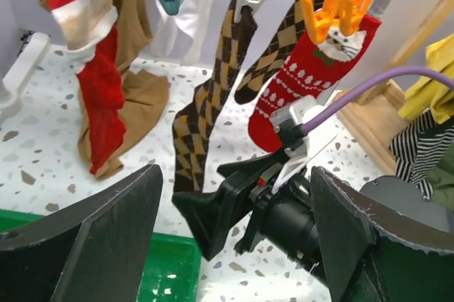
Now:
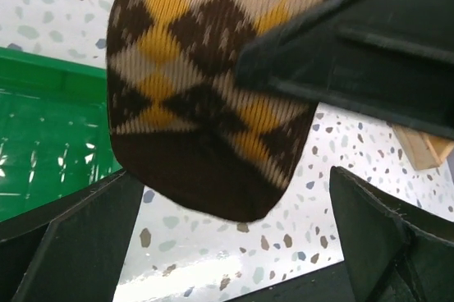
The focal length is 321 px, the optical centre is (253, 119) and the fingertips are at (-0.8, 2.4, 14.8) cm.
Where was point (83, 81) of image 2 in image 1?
[172, 246]
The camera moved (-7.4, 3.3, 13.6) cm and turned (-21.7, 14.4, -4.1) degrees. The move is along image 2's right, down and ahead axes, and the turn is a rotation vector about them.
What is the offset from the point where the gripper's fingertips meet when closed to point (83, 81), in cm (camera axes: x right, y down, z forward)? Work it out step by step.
In image 1: (172, 246)
Lens distortion: small
Without the rotation = (172, 246) rotated by (21.7, -14.4, 4.1) degrees = (82, 115)
Shift in y = 115 - 81 = 34 px
Pixels from centre = 115 - 119 = -4 px
Depth = (focal length · move down - pixels from centre · move ahead) / shift = (321 · 3.3 - (-4) · 13.6) / 34 = (1059.3 - (-54.4)) / 34 = 1113.7 / 34 = 32.8 cm
Right of the camera = (x - centre x) · depth / focal length = (83 - 253) · 32.8 / 321 = -17.4 cm
Down from the camera = (y - centre y) · depth / focal length = (81 - 119) · 32.8 / 321 = -3.9 cm
From the fingertips = (right, down, depth) - fingertips = (-17.4, -3.9, 32.8) - (-0.8, 2.4, 14.8) = (-16.6, -6.3, 18.0) cm
Would the fingertips close on that exact spot? no
